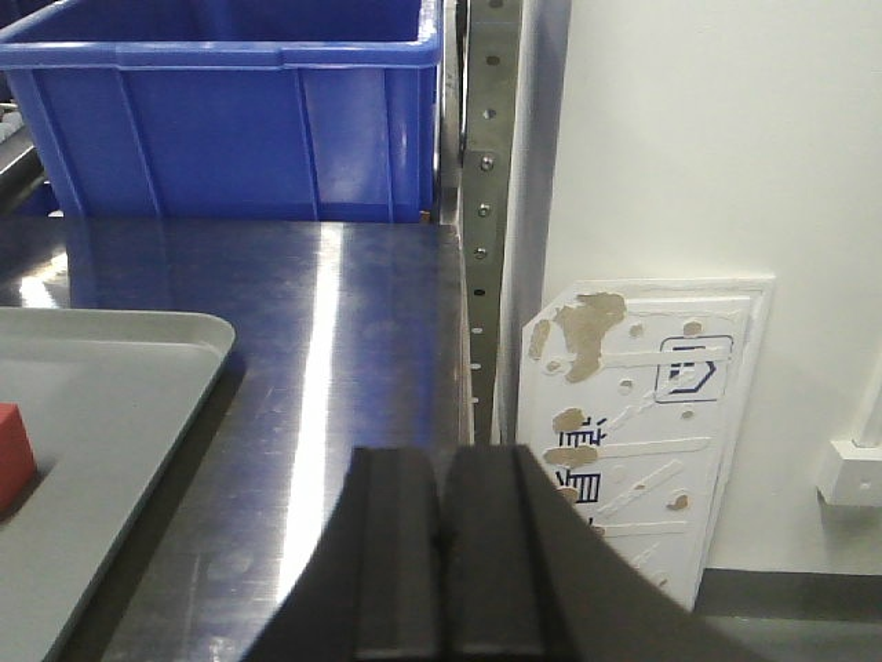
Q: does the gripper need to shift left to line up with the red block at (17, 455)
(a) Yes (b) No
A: a
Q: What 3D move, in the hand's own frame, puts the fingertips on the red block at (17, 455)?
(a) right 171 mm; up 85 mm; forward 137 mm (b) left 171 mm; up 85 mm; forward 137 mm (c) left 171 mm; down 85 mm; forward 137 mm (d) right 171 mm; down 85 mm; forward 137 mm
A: c
